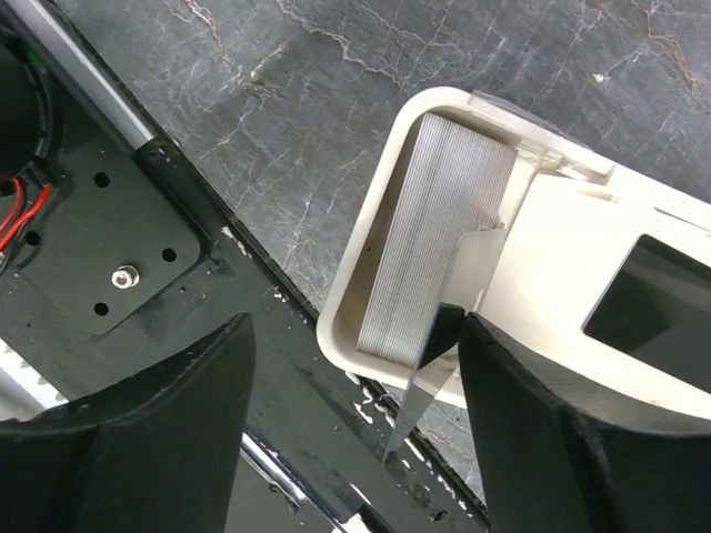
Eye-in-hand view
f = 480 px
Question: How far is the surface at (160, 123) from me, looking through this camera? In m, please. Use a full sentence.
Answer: The z-distance from the camera to the surface at (160, 123) is 0.201 metres.

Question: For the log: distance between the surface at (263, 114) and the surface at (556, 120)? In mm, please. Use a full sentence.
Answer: As the crow flies, the surface at (263, 114) to the surface at (556, 120) is 125 millimetres.

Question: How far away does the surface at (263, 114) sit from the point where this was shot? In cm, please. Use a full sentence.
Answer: In camera coordinates, the surface at (263, 114) has a depth of 20.2 centimetres.

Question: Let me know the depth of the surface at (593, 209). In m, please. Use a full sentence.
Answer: Relative to the camera, the surface at (593, 209) sits at a depth of 0.212 metres.

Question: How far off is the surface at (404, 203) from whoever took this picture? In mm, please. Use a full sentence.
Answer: The surface at (404, 203) appears at a camera distance of 159 millimetres.

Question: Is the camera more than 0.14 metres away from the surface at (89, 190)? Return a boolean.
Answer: true

